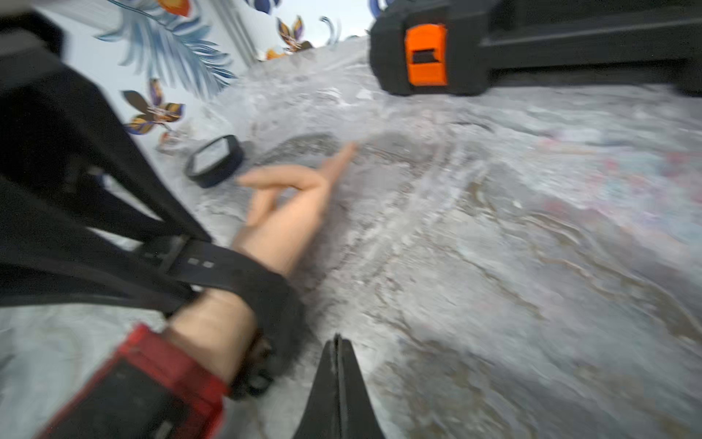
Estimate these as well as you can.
Find out if the spot at pixel <62, 386> is farther than 0.1 m from the camera

yes

Where along the depth axis is the spot at pixel <139, 75>, counting from the camera (metres)?

0.531 m

Looking at this photo, what's the depth of the spot at pixel <485, 64> (metres)?

0.213 m

Tell me the distance between the camera and the spot at pixel <490, 102>. (Unit: metres)

0.243 m

If I drew a straight line from the spot at pixel <267, 46> to the spot at pixel <444, 187>, how long would it be (metres)?

0.695 m

what is distance of the spot at pixel <267, 46> to the camera
(Unit: metres)

0.677 m

Estimate depth: the spot at pixel <444, 187>. (Unit: metres)

0.195 m

